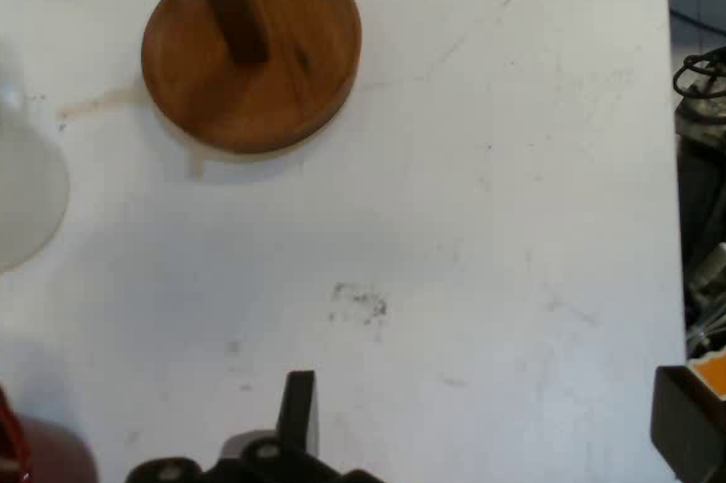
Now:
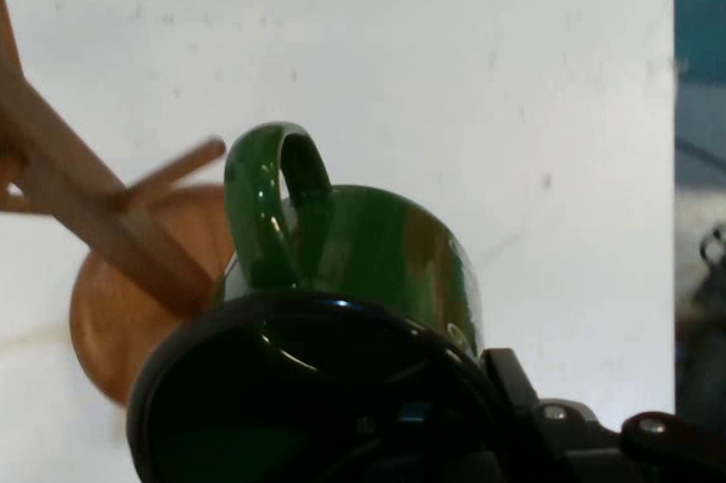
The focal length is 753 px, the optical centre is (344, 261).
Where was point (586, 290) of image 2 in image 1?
[594, 16]
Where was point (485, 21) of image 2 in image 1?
out of view
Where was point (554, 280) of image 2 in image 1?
[566, 11]
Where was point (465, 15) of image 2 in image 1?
out of view
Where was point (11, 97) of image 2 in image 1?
out of view
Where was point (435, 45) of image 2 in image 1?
out of view
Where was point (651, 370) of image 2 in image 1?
[652, 71]
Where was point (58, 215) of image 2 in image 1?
out of view
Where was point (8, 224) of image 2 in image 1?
[66, 10]
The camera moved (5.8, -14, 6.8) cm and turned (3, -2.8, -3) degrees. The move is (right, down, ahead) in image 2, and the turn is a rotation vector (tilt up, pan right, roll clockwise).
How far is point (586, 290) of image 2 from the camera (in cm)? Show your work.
Same point in image 1: (594, 16)
Lens distortion: small
Without the rotation = (594, 16) rotated by (-3, 2.8, 3) degrees = (643, 69)
Disparity in y = 69 - 290 = -221 px
Pixels from centre = 69 - 261 = -192 px
Depth = (focal length · move down - pixels from centre · move ahead) / disparity = (753 · (-14) - (-192) · 6.8) / (-221) = (-10542 - (-1305.6)) / (-221) = -9236.4 / (-221) = 41.8 cm
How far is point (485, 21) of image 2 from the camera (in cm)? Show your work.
Same point in image 1: out of view, so can't triangulate
Depth ≈ 51.1 cm
